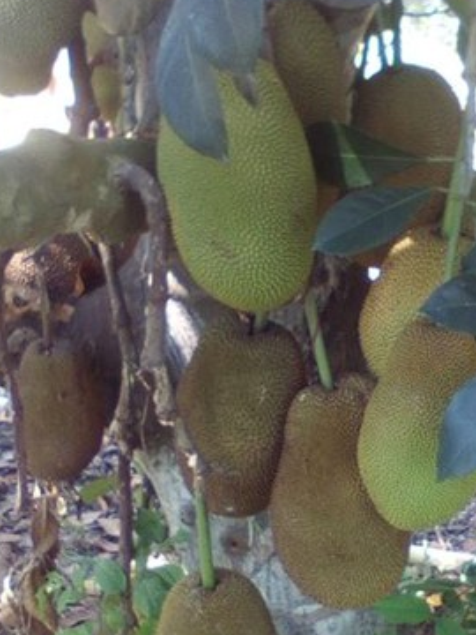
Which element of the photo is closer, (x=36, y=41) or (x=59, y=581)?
(x=36, y=41)

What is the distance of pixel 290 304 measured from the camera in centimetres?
95

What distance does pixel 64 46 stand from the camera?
38.6 inches

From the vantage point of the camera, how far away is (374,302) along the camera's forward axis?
78 cm

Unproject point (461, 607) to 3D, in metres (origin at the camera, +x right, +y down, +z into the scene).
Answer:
(0.26, 0.34, 1.25)

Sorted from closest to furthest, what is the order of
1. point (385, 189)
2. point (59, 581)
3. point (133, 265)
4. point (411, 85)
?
point (385, 189), point (411, 85), point (133, 265), point (59, 581)

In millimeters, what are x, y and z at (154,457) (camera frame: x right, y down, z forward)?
(-85, 144, 1114)

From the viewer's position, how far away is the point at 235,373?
0.90 metres

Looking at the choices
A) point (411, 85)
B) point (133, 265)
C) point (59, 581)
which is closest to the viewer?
point (411, 85)

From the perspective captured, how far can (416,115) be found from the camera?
34.6 inches

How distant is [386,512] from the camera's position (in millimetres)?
735

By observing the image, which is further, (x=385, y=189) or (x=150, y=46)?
(x=150, y=46)

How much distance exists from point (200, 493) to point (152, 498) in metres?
0.68

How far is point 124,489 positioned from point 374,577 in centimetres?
25

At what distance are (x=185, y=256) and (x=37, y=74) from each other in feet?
0.95

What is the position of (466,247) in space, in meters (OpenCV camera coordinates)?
(0.16, -0.05, 0.75)

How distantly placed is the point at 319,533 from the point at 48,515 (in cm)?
48

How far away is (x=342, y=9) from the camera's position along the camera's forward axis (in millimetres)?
888

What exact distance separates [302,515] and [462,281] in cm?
27

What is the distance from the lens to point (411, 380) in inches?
28.0

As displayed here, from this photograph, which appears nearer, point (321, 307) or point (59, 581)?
point (321, 307)

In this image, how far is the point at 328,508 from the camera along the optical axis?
0.82 m

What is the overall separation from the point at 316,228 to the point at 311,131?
82 mm
